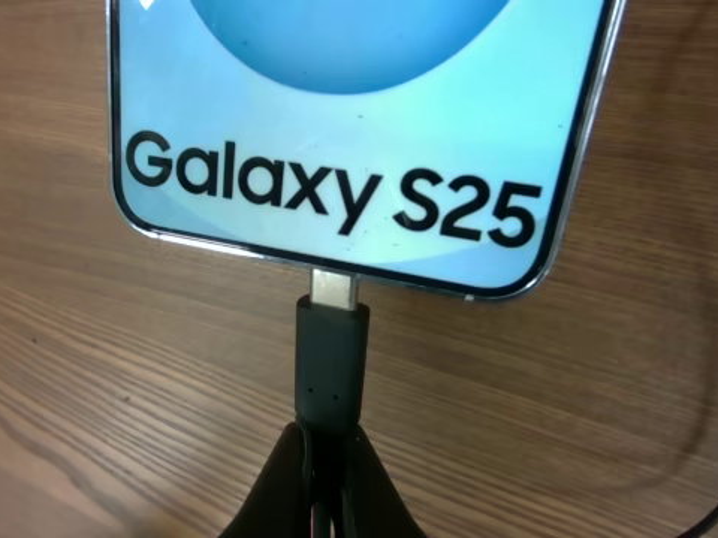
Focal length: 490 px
Input: Taking the phone located at (346, 136) as the reference, how far behind it is the surface at (569, 489) in depth? A rough figure will do.
Output: Roughly 19cm
Input: Checking: how far is the surface at (688, 511) from the surface at (691, 30)? A rough figure will do.
Output: Roughly 24cm
Input: Depth of the surface at (688, 511) from the viewer? A rough figure will do.
Output: Roughly 25cm
Input: Tell me how far into the scene the surface at (442, 483) sits, measured from the camera. A rough figure will do.
Output: Roughly 28cm
Input: What distance is the surface at (703, 73) from the camera at? A rough figure will do.
Output: Roughly 25cm
Input: Between the surface at (442, 483) and the surface at (124, 79), how far is it? A rough figure will do.
Output: Roughly 27cm
Input: Length of the straight line joining the phone located at (346, 136) and the surface at (703, 73)? A rough figure will do.
Output: Roughly 26cm
